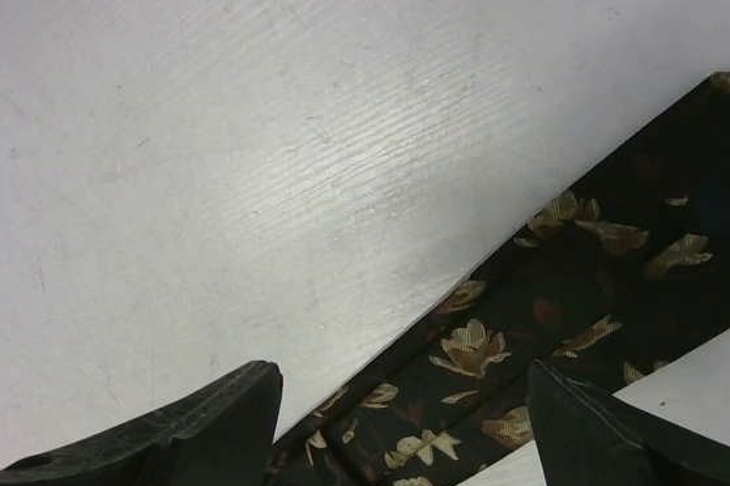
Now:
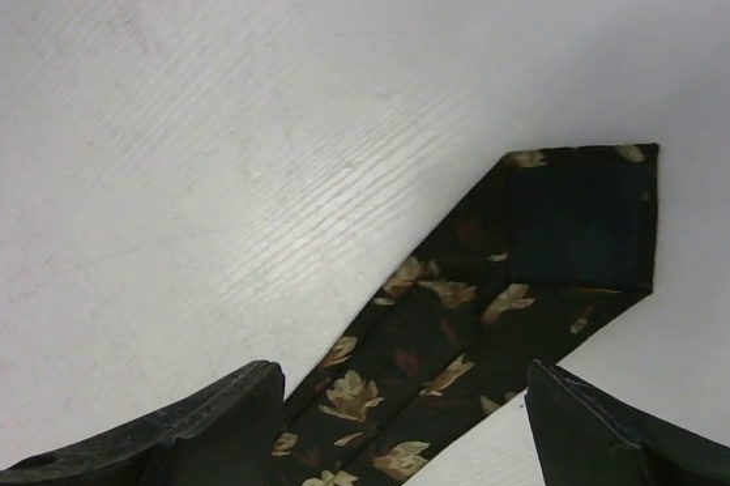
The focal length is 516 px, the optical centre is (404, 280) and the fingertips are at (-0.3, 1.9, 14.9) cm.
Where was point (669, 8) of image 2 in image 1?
out of view
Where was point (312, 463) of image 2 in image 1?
[413, 419]
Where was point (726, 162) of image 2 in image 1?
out of view
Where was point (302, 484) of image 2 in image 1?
[398, 442]
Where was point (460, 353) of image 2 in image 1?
[608, 312]
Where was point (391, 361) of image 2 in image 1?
[527, 311]
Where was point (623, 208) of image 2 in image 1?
out of view
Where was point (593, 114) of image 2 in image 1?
out of view
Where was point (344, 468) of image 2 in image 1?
[447, 429]
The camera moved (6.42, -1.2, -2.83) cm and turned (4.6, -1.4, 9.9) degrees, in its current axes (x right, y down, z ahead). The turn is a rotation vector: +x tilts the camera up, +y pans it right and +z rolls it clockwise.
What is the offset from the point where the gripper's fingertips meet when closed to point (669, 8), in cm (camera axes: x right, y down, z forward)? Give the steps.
Match in image 1: out of view, so can't triangulate
Depth by eye ≈ 18.0 cm
Right of the camera ≈ 9.4 cm
Down from the camera ≈ -9.6 cm
From the fingertips = (right, down, depth) − fingertips = (9.4, -9.6, 18.0) − (-0.3, 1.9, 14.9) = (9.7, -11.5, 3.1) cm
Between the fingers? no
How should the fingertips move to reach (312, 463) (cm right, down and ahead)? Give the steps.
Match in image 1: (413, 419)
Lens distortion: small
With the camera's turn undone = (413, 419) rotated by (-4.6, 1.4, -9.9) degrees = (454, 460)
Disparity in x = 454 − 312 = 142 px
Pixels from centre = 454 − 404 = 50 px
Depth = (focal length × move right − pixels from centre × move ahead) ÷ disparity = (516 × 6.42 − 50 × (-2.83)) ÷ 142 = (3312.72 − (-141.5)) ÷ 142 = 3454.22 ÷ 142 = 24.3 cm
Right of the camera = (x − centre x) × depth ÷ focal length = (312 − 404) × 24.3 ÷ 516 = -4.3 cm
Down from the camera = (y − centre y) × depth ÷ focal length = (463 − 280) × 24.3 ÷ 516 = 8.6 cm
From the fingertips = (right, down, depth) − fingertips = (-4.3, 8.6, 24.3) − (-0.3, 1.9, 14.9) = (-4.0, 6.7, 9.4) cm
Between the fingers? no
